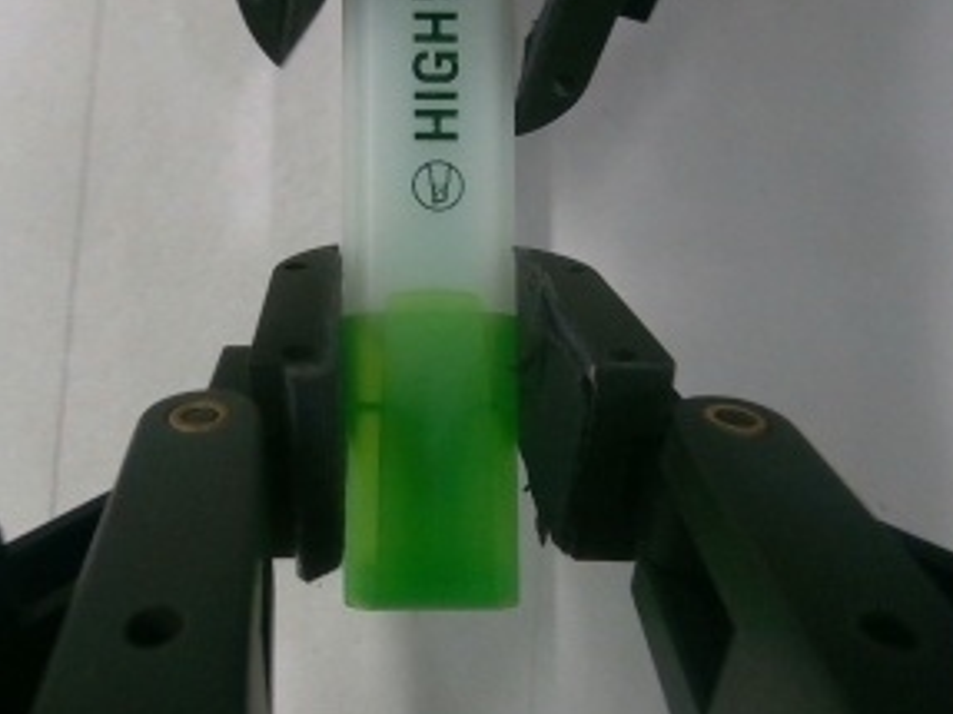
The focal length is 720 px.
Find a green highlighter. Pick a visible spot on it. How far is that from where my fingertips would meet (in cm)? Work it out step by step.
Where the fingertips would meet: pixel (410, 347), depth ≈ 10.8 cm
Green highlighter: pixel (430, 34), depth ≈ 9.0 cm
Ahead = object depth - fingertip depth = 9.0 - 10.8 = -1.8 cm
Right of the fingertips ≈ 0.2 cm
Down from the fingertips ≈ -3.8 cm
Total distance = √(ahead² + right² + down²) = √((-1.8)² + 0.2² + (-3.8)²) = 4.2 cm
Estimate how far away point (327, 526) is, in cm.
8.4
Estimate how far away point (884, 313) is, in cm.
12.4
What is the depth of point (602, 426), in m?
0.079
